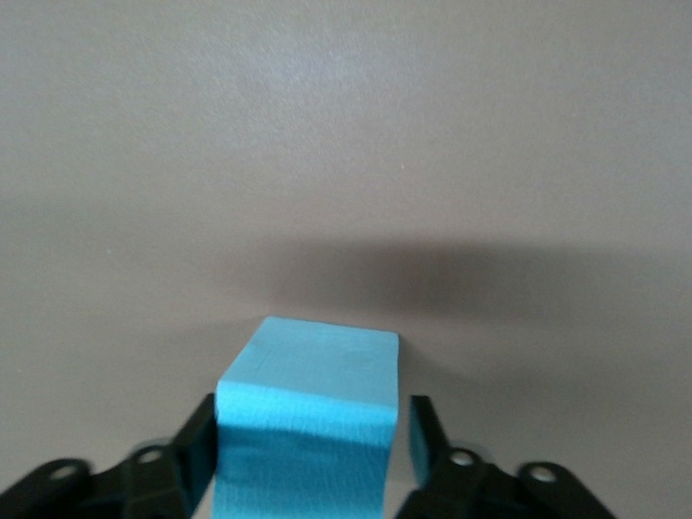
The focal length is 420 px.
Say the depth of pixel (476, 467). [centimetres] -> Approx. 10.7 cm
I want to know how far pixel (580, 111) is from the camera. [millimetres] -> Approx. 163 mm
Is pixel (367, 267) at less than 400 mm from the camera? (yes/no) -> Yes
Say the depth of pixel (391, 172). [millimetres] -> Approx. 174 mm
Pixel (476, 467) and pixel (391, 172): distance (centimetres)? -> Approx. 11.4 cm
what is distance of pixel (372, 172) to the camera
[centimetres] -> Approx. 17.5 cm
